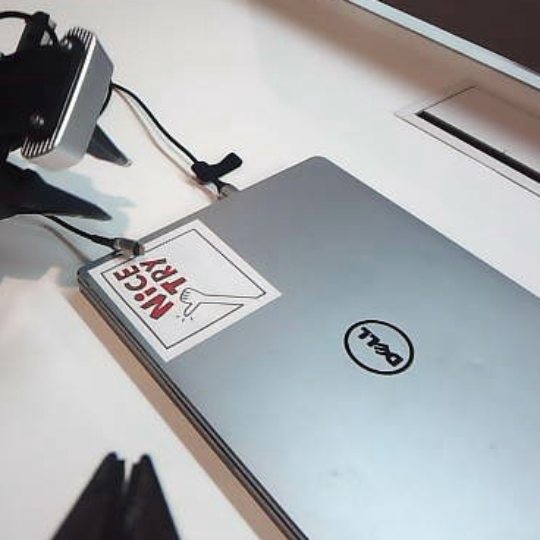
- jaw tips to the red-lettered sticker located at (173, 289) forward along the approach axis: 27.9 cm.
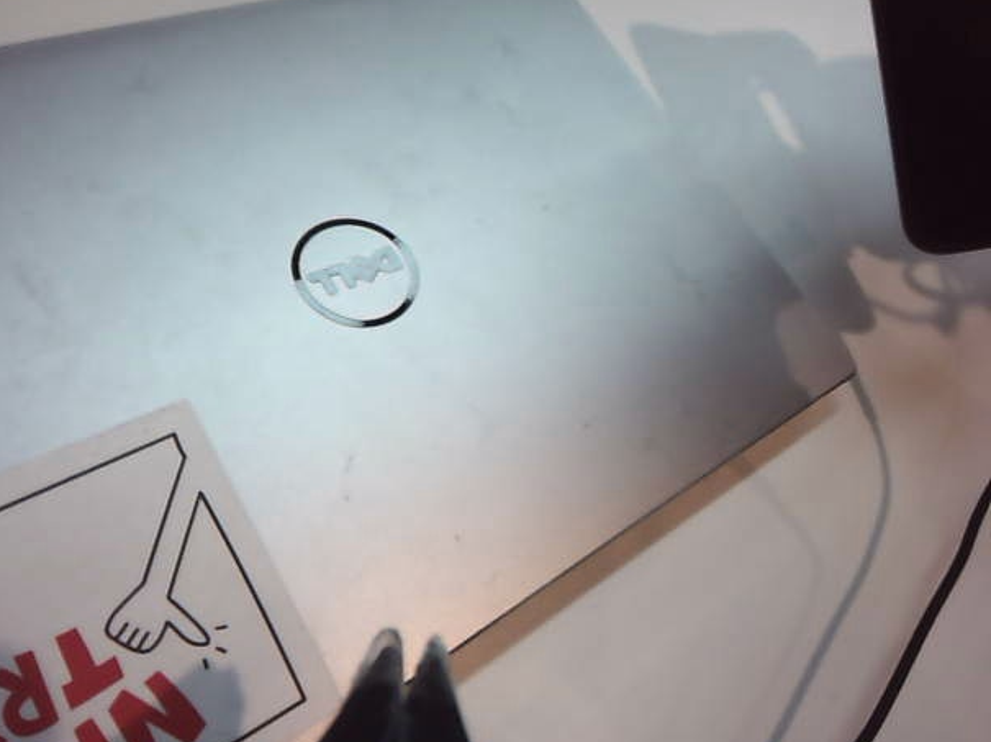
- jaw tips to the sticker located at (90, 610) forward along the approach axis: 6.2 cm.
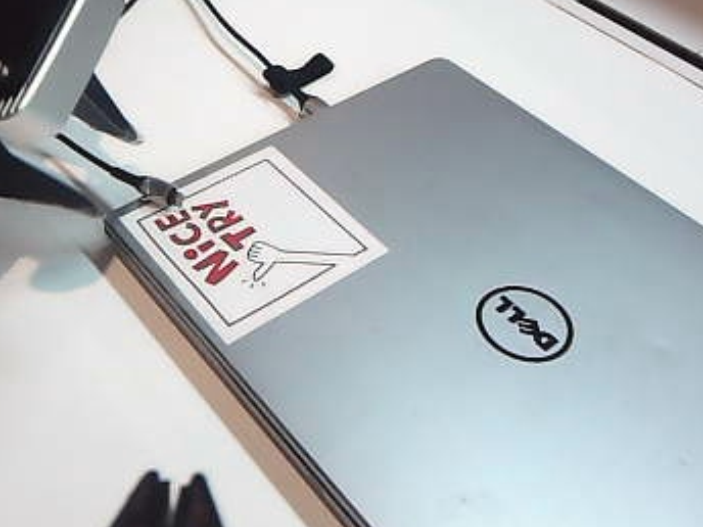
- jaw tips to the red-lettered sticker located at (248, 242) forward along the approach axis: 28.0 cm.
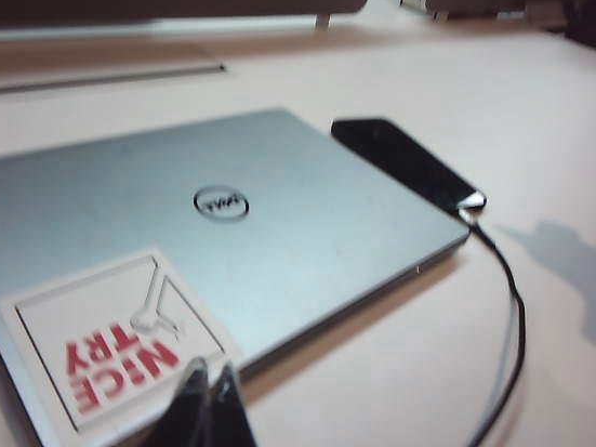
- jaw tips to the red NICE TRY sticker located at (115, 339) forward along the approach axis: 11.2 cm.
